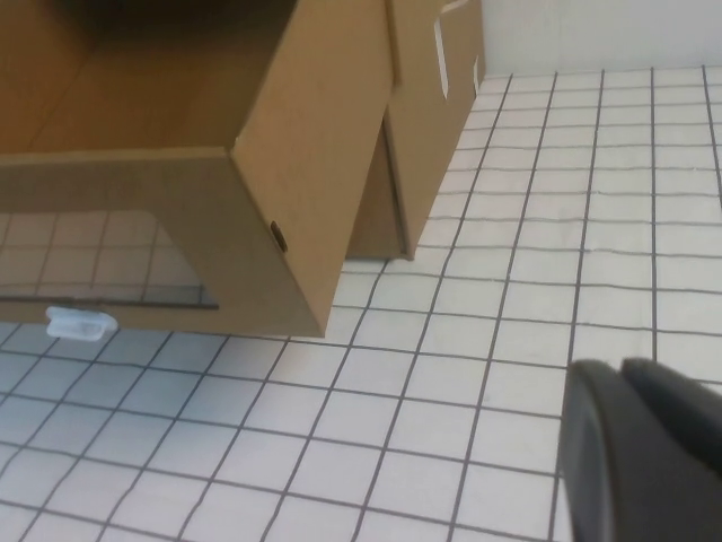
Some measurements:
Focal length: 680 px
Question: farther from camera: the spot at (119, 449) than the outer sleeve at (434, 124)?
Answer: No.

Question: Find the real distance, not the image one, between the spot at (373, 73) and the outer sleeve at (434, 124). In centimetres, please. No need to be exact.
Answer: About 18 centimetres.

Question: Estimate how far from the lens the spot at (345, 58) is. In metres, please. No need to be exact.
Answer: About 0.35 metres.

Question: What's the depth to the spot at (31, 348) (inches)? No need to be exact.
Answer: About 21 inches.

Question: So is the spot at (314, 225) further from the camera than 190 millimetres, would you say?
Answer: Yes.

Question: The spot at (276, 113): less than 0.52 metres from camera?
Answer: Yes.

